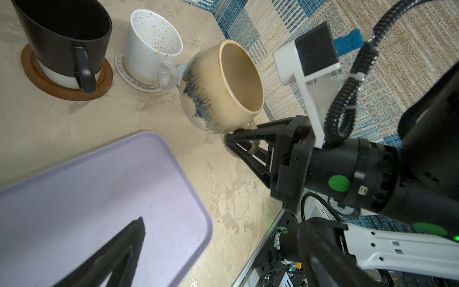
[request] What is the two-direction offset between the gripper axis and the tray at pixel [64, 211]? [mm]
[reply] 193 millimetres to the left, 79 millimetres down
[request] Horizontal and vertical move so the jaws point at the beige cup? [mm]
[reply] 2 millimetres to the right, 62 millimetres up
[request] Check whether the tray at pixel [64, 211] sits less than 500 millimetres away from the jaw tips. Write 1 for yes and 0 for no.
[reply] 1
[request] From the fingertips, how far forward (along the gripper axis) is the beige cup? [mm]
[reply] 103 millimetres
